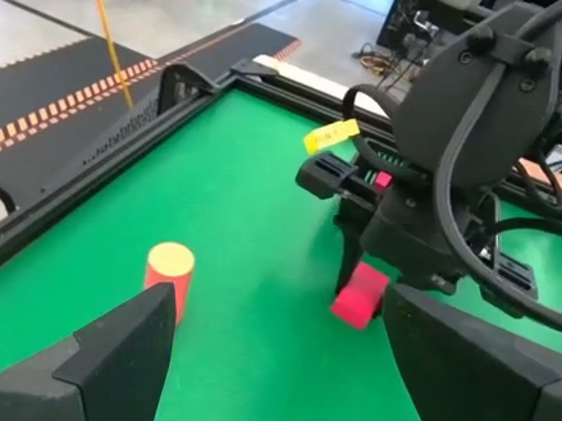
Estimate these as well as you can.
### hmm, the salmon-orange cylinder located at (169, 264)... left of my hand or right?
Left

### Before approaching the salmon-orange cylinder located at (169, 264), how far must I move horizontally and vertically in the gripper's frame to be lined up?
Left 5.5 centimetres and down 5.2 centimetres

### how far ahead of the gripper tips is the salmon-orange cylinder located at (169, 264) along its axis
Approximately 14.4 centimetres

